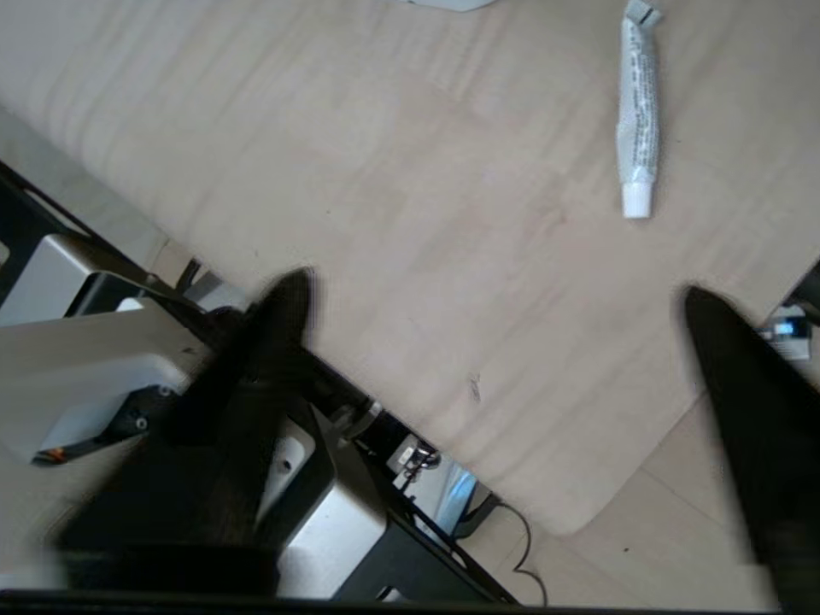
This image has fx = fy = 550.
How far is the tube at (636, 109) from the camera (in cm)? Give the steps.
Physical span ≈ 1.5 cm
Edges: (618, 109), (660, 109)
Span in the image = 660 - 618 = 42 px
Distance from the camera = focal length * physical span / span in the image = 550 * 1.5 / 42 = 19.6 cm
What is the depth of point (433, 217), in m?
0.224
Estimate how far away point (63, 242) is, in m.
0.452
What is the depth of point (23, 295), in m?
0.457
